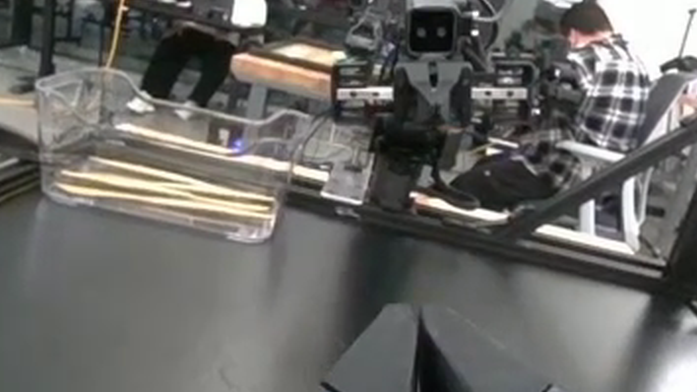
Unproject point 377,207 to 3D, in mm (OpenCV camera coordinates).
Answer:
(34, 15, 763)

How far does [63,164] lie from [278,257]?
253 mm

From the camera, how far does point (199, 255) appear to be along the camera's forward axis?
22.37 inches

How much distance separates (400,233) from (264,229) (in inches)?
6.87

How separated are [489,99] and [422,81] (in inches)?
2.78

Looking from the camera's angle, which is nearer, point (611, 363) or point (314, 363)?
point (314, 363)

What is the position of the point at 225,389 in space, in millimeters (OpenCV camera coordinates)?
(-77, 120, 393)

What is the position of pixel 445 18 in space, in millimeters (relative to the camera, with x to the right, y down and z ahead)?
(90, -162, 591)

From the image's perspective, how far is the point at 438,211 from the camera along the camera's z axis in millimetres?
790

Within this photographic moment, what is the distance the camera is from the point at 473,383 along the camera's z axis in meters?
0.074

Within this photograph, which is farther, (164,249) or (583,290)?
(583,290)

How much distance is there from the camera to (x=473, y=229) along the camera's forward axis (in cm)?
75.6

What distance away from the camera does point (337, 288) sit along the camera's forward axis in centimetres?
56.6

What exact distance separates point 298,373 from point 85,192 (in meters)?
0.329

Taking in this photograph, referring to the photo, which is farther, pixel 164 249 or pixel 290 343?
pixel 164 249

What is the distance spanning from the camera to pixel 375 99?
1.954 ft

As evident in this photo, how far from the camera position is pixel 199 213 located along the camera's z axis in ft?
2.130

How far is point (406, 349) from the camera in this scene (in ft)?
0.276

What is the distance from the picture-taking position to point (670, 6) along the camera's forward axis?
4.332 m

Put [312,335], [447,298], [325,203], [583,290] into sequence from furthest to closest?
[325,203] > [583,290] > [447,298] > [312,335]

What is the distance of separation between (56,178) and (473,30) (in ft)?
1.425

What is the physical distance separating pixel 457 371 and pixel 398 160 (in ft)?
2.210

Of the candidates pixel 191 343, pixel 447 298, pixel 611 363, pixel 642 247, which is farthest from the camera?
pixel 642 247
